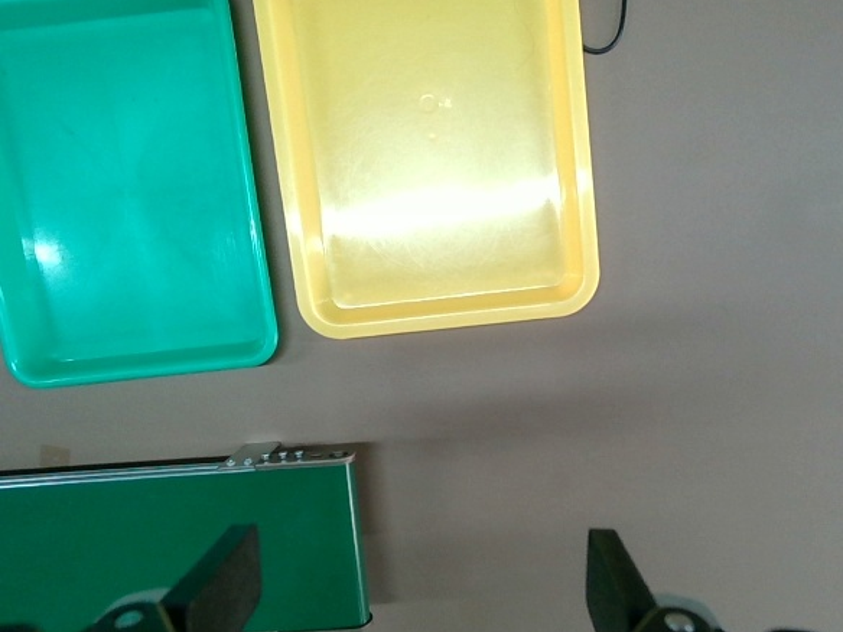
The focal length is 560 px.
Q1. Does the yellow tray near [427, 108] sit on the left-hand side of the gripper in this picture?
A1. yes

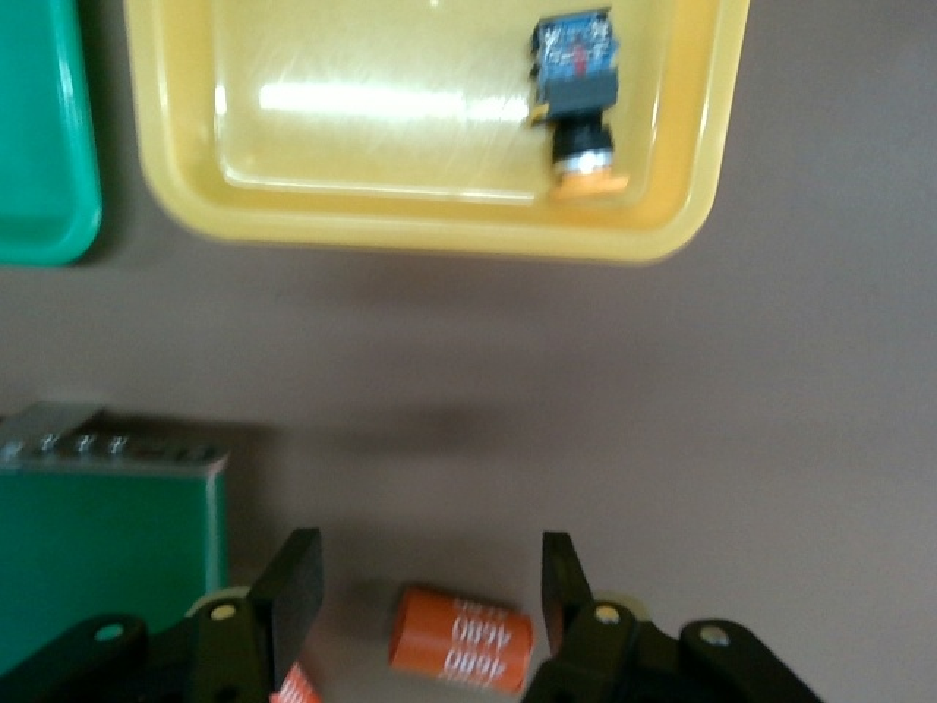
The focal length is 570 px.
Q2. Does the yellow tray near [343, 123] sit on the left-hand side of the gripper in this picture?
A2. yes

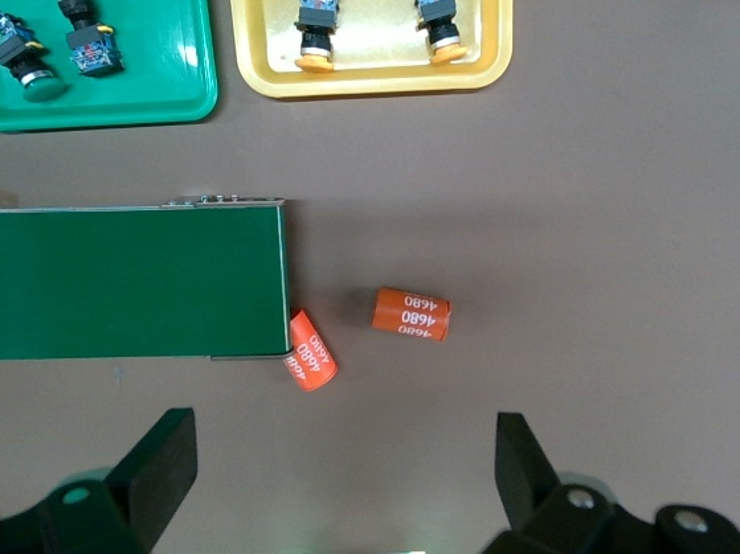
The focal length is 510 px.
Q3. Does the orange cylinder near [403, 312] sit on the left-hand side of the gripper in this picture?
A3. no

